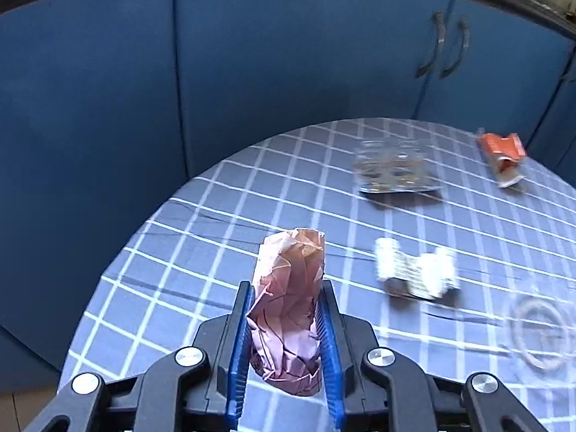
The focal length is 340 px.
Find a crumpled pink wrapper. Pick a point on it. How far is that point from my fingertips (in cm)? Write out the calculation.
Where the fingertips would meet: pixel (284, 303), depth ≈ 13.1 cm
Crumpled pink wrapper: pixel (289, 295), depth ≈ 9.8 cm
Forward = object depth - fingertip depth = 9.8 - 13.1 = -3.3 cm
Right of the fingertips ≈ 0.2 cm
Down from the fingertips ≈ -1.1 cm
Straight-line distance = √(forward² + right² + down²) = √((-3.3)² + 0.2² + (-1.1)²) = 3.5 cm
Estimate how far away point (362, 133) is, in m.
0.316
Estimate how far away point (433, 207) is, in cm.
26.0
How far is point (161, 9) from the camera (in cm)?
23.9
